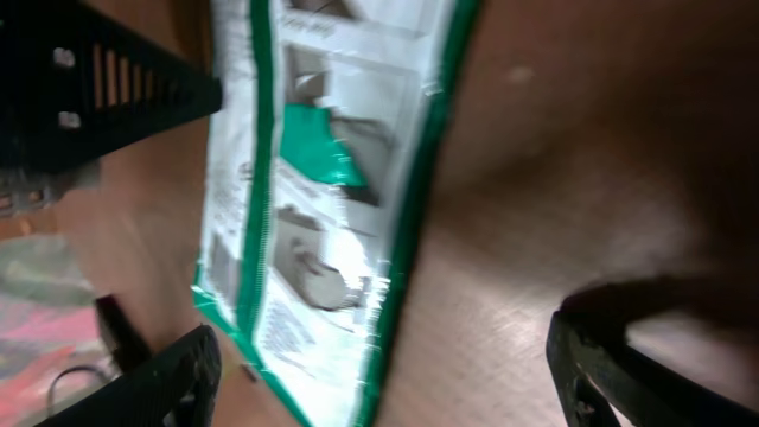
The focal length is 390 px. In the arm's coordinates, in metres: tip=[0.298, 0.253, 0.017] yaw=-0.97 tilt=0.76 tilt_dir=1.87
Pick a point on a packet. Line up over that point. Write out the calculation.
Packet: pixel (336, 69)
Where the gripper would land: (448, 307)
Error right in the picture ≈ -0.041 m
Error up in the picture ≈ 0.073 m
Picture right, in the arm's axes = (cos(yaw), sin(yaw)) = (cos(-0.97), sin(-0.97)) = (0.565, -0.825)
Picture up, in the arm's axes = (-sin(yaw), cos(yaw)) = (0.825, 0.565)
Move = error right * picture right + error up * picture up = -0.041 * (0.565, -0.825) + 0.073 * (0.825, 0.565) = (0.037, 0.075) m
Goal = tip + move = (0.298, 0.253) + (0.037, 0.075) = (0.335, 0.328) m
Length of the move = sqrt(0.037^2 + 0.075^2) = 0.084 m
Lined up to begin with (within 0.02 m)? 0.084 >= 0.02, so no
